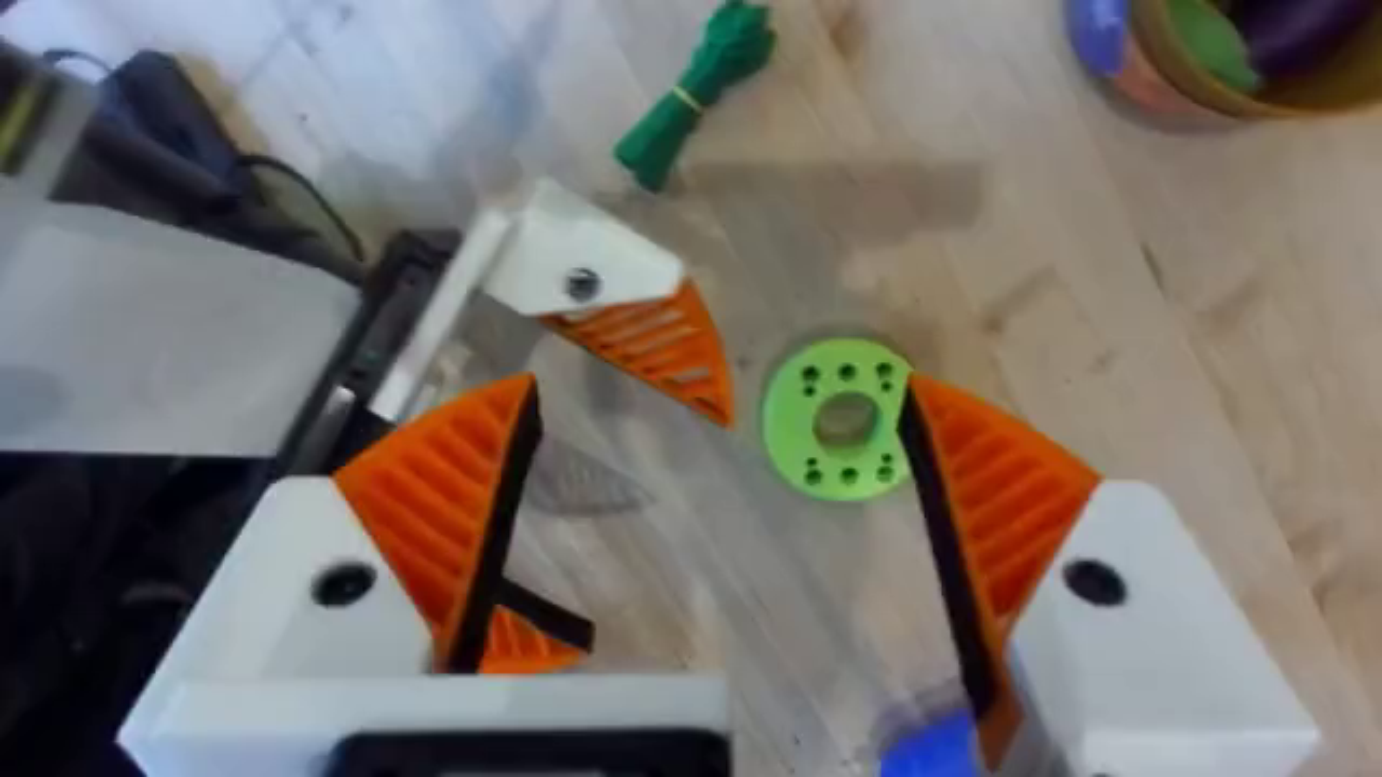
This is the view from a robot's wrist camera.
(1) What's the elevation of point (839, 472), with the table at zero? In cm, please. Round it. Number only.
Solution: 2
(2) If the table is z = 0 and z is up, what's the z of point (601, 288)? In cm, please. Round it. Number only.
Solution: 18
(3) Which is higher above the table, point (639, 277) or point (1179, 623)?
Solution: point (1179, 623)
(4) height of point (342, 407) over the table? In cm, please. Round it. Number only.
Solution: 20
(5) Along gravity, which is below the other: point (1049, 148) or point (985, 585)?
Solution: point (1049, 148)
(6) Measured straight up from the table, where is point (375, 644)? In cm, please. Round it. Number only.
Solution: 35
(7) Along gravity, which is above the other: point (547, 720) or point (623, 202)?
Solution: point (547, 720)
